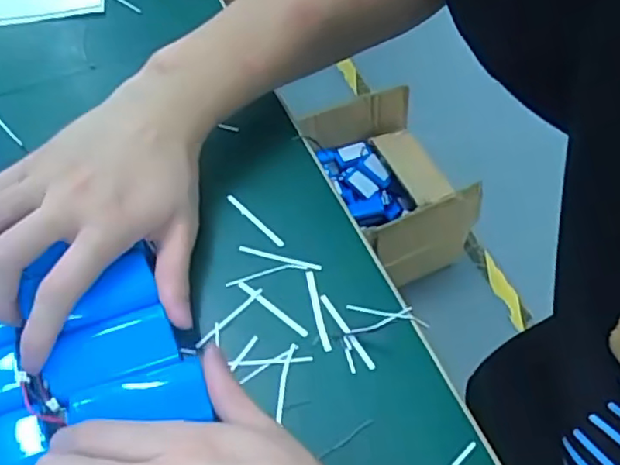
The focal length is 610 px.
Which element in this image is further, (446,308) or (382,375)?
(446,308)

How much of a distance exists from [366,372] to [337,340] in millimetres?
23

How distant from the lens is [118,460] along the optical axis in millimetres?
246

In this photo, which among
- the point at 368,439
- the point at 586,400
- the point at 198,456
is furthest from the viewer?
the point at 586,400

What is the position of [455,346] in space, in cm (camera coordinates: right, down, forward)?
(25.4, 20.1, 108.1)

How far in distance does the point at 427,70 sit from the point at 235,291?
789mm

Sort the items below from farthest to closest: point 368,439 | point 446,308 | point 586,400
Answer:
point 446,308, point 586,400, point 368,439

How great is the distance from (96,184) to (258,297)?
11.0 centimetres

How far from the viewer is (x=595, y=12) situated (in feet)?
0.952

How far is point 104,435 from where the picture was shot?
256mm

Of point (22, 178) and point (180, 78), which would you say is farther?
point (180, 78)

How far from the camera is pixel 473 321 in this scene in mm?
1112

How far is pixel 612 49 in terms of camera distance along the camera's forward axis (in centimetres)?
28.7

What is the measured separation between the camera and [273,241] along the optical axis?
371 mm

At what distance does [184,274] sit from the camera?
12.91 inches

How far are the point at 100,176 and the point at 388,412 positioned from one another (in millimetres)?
196

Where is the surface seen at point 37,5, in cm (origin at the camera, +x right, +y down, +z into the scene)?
(-26.0, -21.7, 57.3)

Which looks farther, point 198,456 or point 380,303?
point 380,303

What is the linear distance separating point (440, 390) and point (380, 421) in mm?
37

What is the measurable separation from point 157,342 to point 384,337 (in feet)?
0.406

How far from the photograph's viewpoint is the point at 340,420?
1.030 feet

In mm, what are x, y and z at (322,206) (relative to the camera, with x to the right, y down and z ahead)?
(8, -16, 390)

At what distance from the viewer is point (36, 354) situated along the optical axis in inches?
11.54
